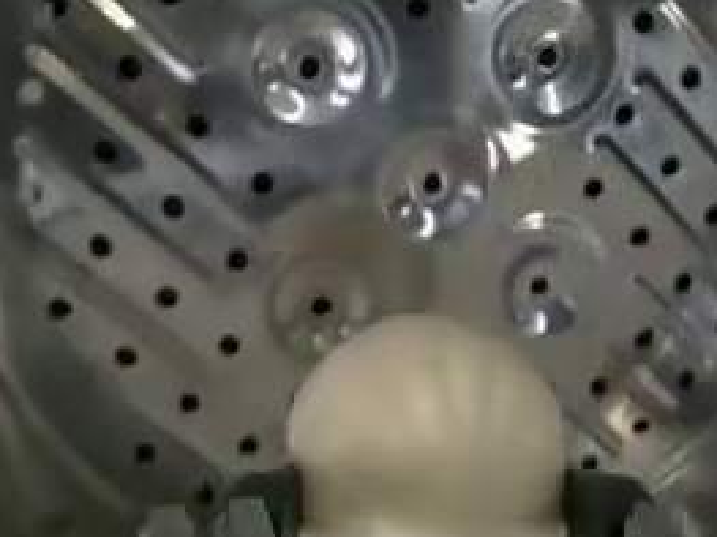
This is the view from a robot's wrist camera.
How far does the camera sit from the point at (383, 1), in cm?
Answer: About 25.4 cm from the camera.
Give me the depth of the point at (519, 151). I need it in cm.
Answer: 27.4 cm, roughly.
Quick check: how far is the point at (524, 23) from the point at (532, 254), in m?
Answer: Best guess: 0.072 m.
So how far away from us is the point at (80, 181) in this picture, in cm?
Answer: Its depth is about 25.8 cm.
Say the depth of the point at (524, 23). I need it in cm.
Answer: Estimated at 26.2 cm.
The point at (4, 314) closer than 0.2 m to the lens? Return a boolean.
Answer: False
